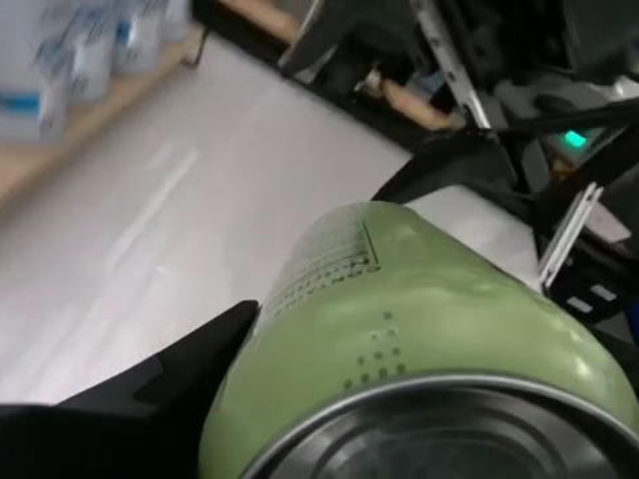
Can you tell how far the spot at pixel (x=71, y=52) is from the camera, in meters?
0.276 m from the camera.

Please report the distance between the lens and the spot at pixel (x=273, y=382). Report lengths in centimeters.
About 6.5 cm.

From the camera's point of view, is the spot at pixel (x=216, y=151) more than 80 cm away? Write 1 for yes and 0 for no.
0

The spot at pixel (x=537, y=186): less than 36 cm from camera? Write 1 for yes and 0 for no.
1

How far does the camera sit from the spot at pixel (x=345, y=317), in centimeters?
Its depth is about 6.8 cm.

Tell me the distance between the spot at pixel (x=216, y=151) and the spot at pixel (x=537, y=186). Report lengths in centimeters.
approx 31.3 cm

